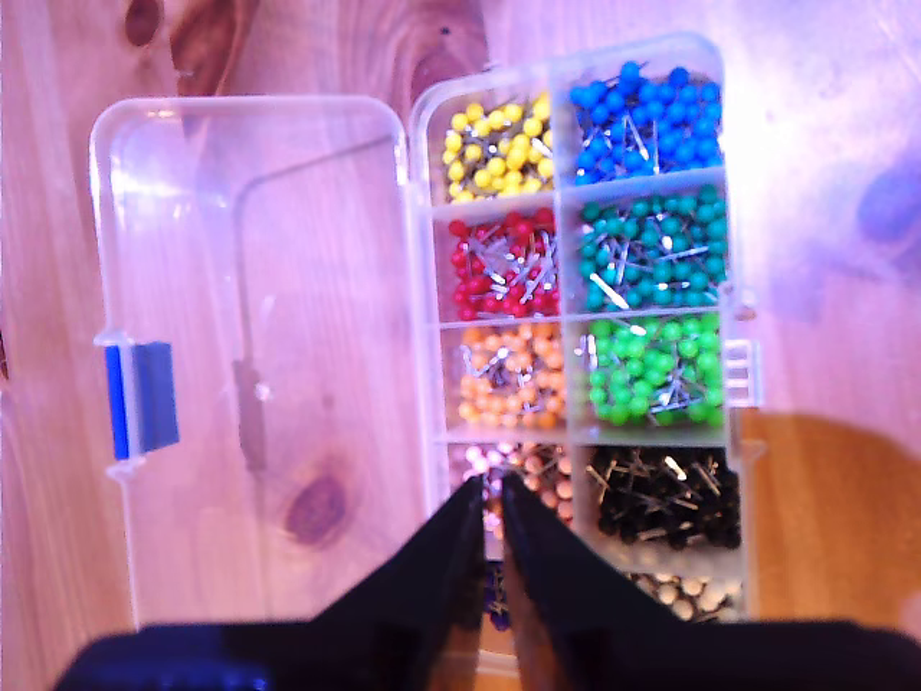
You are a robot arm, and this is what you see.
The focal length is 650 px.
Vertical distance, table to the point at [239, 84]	0.0 inches
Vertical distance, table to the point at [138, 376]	1.6 inches
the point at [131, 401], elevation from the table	1.7 inches
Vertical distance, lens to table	5.8 inches
